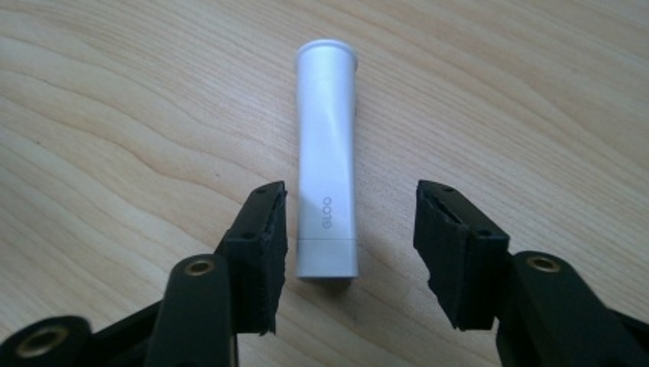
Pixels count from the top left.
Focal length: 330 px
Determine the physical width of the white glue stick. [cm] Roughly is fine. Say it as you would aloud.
Two centimetres.
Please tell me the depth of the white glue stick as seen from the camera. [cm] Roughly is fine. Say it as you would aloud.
Eleven centimetres.
